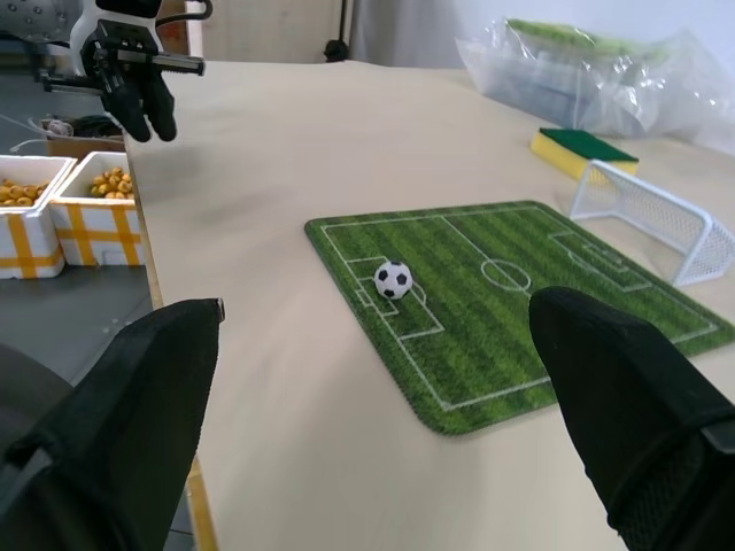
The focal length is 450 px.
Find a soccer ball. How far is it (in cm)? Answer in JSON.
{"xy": [394, 280], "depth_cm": 26.7}
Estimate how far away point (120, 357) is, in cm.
6.7
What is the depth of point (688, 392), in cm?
6.1
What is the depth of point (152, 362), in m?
0.067
